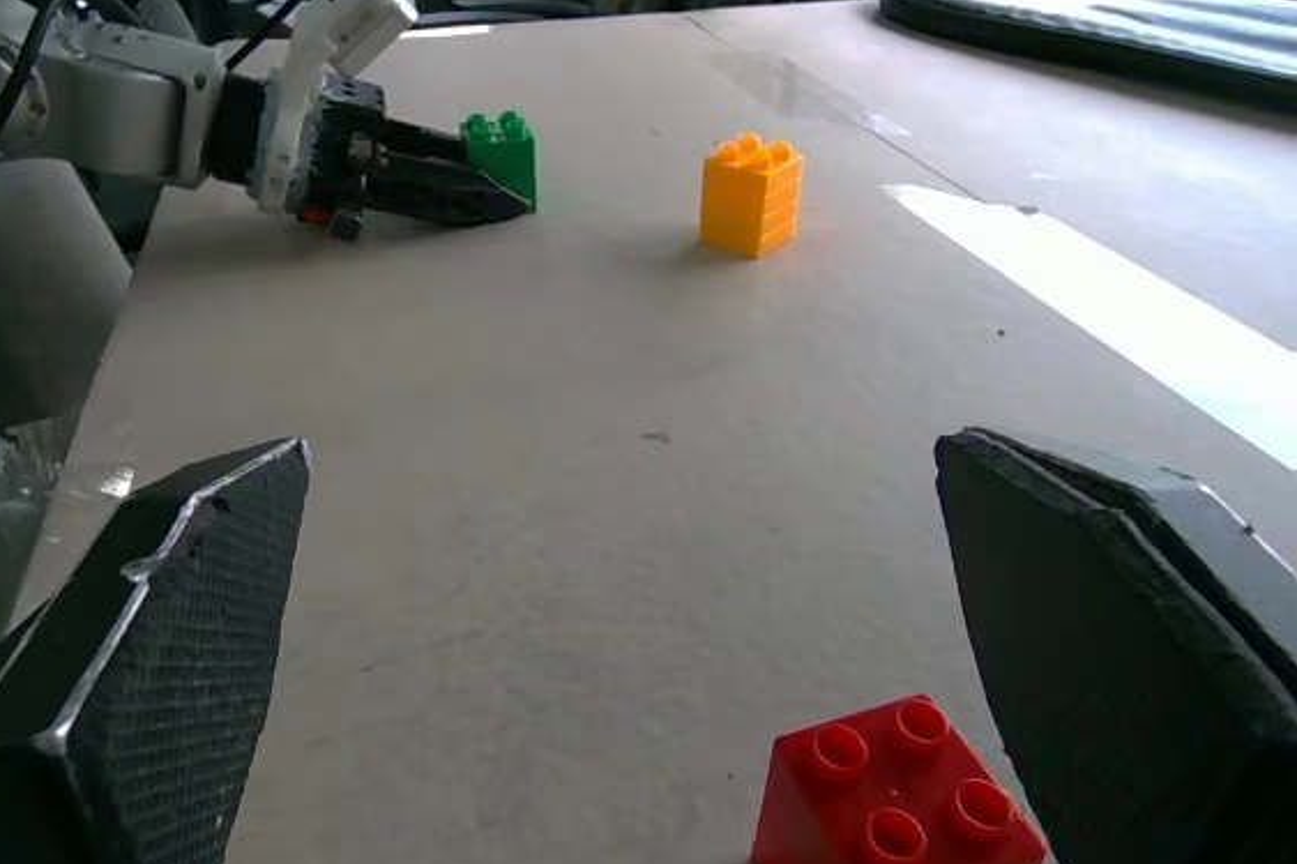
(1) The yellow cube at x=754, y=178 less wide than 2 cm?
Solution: No
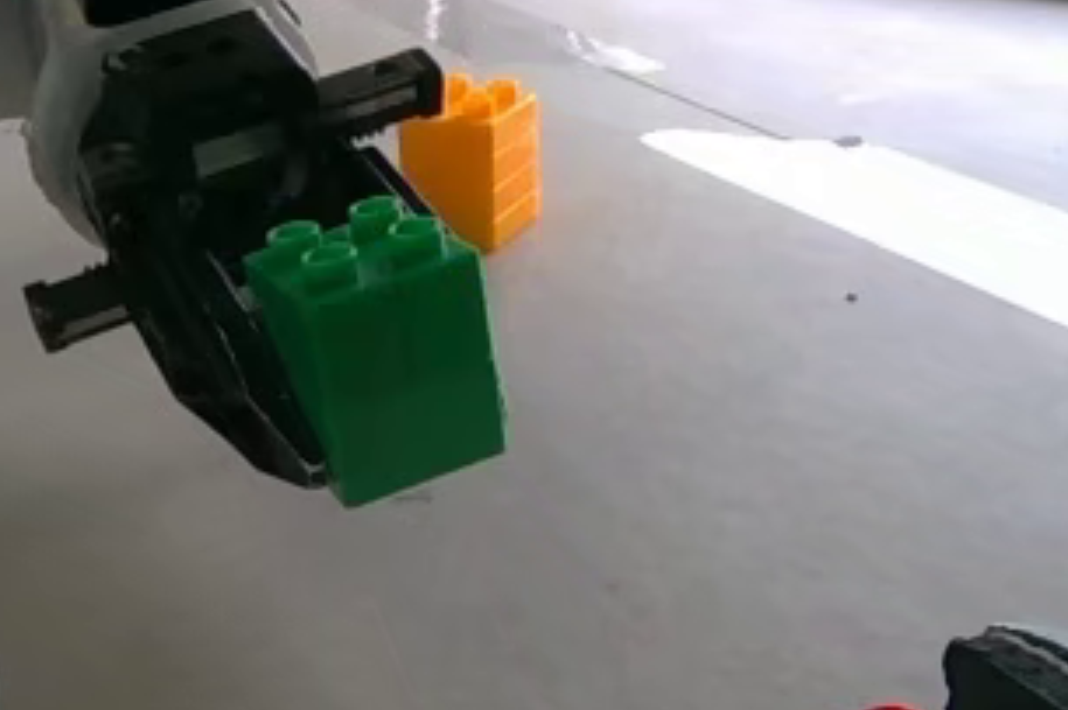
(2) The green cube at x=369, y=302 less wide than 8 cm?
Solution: Yes
